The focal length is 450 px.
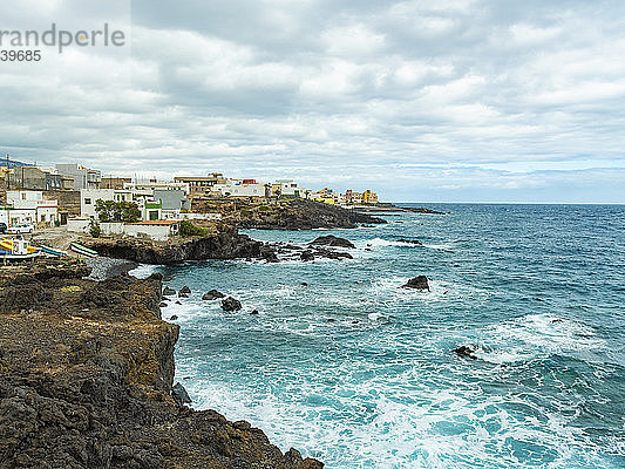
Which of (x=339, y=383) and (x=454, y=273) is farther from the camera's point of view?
(x=454, y=273)

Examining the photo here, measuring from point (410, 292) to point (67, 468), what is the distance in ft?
105

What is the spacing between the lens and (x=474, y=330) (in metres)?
26.7

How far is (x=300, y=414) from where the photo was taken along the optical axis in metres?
16.4

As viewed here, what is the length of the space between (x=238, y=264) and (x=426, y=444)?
3753 centimetres

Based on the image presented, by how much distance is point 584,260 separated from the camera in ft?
188

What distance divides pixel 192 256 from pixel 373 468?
136 feet

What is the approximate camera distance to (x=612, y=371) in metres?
20.8

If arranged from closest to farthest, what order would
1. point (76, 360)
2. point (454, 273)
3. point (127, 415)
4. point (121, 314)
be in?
1. point (127, 415)
2. point (76, 360)
3. point (121, 314)
4. point (454, 273)

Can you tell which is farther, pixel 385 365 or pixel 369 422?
pixel 385 365

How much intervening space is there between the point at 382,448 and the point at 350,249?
51.2 meters

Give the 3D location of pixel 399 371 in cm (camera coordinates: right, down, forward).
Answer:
(392, 619, 2051)

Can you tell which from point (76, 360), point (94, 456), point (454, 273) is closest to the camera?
point (94, 456)

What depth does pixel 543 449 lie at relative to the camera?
14.7 meters

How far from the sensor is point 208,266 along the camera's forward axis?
157 feet

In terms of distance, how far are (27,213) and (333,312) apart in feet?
140

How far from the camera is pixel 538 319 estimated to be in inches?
1162

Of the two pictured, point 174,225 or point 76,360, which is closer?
point 76,360

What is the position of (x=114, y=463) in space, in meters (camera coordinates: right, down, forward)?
(-3.52, 4.07, 7.97)

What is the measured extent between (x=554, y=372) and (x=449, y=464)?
9642 millimetres

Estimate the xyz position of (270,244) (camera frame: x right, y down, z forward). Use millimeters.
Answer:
(-6324, 1520, 67414)

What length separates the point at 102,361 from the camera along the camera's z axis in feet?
37.8

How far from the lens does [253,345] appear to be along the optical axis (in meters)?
23.5
